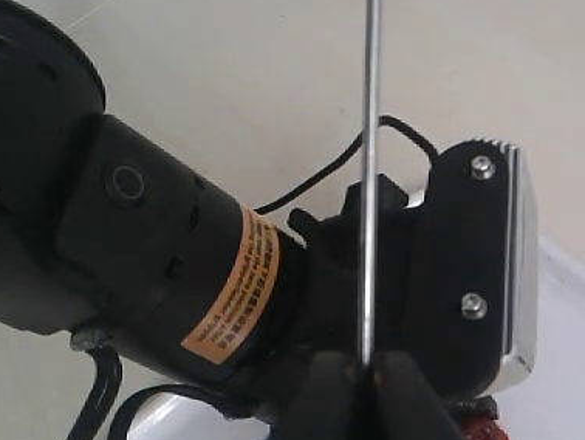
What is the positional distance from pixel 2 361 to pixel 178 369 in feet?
1.164

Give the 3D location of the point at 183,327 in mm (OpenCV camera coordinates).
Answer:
(-30, 30, 215)

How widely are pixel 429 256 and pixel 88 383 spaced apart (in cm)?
33.8

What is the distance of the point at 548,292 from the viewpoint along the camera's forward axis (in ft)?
1.197

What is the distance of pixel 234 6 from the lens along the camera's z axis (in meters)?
0.714

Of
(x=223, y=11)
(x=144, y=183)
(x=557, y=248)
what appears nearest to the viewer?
(x=144, y=183)

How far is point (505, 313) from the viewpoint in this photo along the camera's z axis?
18.3cm

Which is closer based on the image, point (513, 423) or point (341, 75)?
point (513, 423)

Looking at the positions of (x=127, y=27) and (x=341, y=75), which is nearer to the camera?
(x=341, y=75)

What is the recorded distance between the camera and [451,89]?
1.628ft

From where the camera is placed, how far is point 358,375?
10.7 centimetres

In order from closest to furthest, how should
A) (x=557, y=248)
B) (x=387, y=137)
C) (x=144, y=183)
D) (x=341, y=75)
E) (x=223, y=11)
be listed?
(x=144, y=183)
(x=557, y=248)
(x=387, y=137)
(x=341, y=75)
(x=223, y=11)

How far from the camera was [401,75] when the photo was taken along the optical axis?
0.531 metres

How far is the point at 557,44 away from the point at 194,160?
275mm

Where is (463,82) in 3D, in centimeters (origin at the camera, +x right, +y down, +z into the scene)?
(11.3, -9.1, 49.5)

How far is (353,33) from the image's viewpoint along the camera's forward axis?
59.4 centimetres

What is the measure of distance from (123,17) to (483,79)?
18.11 inches

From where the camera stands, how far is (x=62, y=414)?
18.77 inches

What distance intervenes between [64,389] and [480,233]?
1.198 feet

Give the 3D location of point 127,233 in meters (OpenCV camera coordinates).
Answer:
(-0.042, 0.003, 0.199)

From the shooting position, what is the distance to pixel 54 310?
0.202m

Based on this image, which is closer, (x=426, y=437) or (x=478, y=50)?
(x=426, y=437)

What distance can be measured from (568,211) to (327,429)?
1.088ft
